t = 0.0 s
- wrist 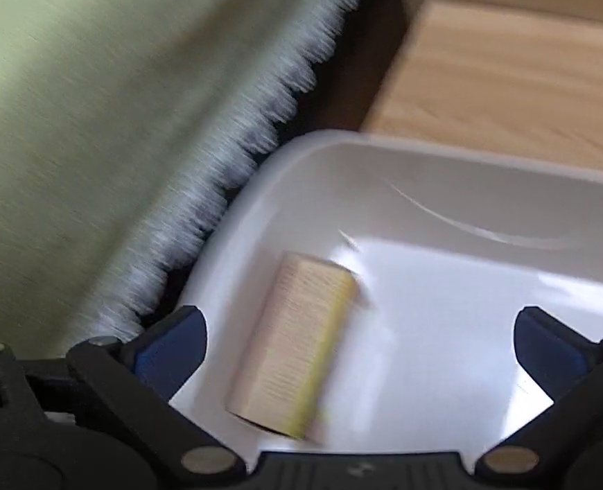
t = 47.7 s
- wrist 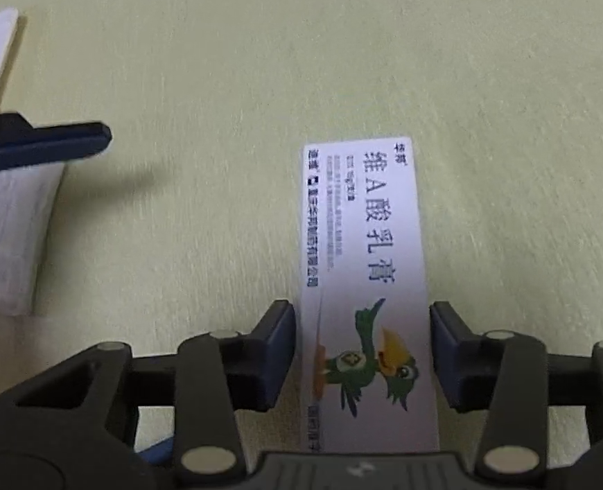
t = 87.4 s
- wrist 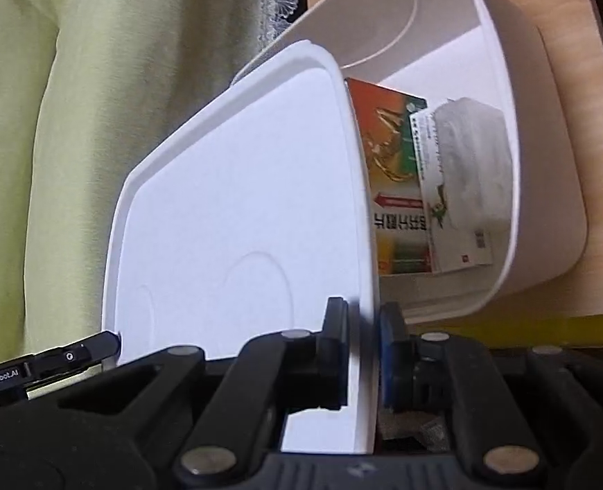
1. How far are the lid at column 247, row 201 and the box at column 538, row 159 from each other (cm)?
about 15cm
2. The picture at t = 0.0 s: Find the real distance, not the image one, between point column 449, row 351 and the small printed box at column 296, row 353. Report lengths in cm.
about 11cm
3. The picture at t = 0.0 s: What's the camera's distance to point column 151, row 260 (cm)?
about 48cm
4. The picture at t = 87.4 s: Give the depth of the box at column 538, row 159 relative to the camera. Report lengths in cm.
about 25cm
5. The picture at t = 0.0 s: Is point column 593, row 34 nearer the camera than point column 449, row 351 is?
no
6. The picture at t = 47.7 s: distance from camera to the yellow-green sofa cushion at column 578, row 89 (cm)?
about 19cm
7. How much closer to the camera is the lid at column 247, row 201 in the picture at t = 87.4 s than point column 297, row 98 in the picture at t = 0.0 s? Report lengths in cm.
40cm
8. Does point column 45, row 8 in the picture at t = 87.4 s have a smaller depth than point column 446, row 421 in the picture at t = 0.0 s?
no
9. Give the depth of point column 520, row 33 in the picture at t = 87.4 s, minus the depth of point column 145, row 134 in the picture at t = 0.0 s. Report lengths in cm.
-16cm
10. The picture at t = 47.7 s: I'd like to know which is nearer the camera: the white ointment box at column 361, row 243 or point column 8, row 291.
the white ointment box at column 361, row 243
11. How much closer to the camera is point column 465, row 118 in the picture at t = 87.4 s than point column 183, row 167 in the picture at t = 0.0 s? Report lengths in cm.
19cm
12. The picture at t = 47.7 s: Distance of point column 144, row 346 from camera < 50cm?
yes
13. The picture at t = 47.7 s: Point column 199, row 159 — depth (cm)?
about 23cm
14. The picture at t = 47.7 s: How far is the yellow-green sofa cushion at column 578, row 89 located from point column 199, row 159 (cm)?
about 17cm
